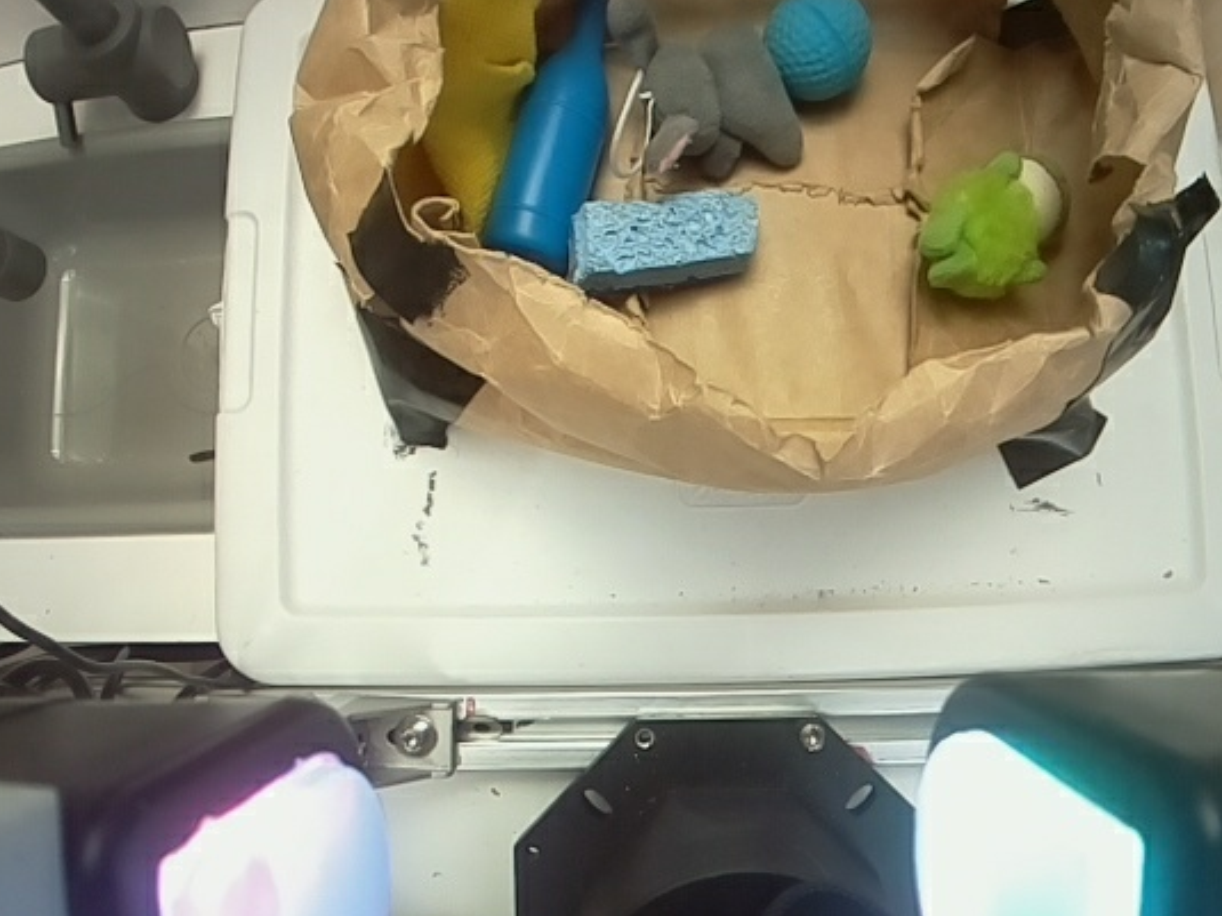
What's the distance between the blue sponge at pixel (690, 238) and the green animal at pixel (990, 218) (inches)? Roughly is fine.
4 in

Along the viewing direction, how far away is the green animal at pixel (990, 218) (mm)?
254 mm

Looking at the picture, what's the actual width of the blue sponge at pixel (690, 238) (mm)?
29 mm

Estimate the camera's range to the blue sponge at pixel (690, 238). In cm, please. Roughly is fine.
26 cm

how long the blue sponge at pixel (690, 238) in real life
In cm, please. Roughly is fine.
7 cm

